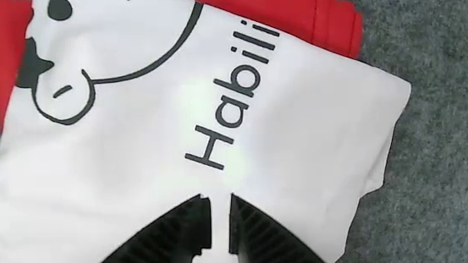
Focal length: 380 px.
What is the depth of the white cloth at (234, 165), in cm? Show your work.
Actual span ≈ 15.9 cm
Endpoints: (7, 110), (360, 197)
Apparent span = √((360 - 7)² + (197 - 110)²) = 364 px
Depth = focal length × actual span / apparent span = 380 × 15.9 / 364 = 16.6 cm
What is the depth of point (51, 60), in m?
0.160
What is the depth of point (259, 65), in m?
0.169
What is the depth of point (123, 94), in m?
0.164
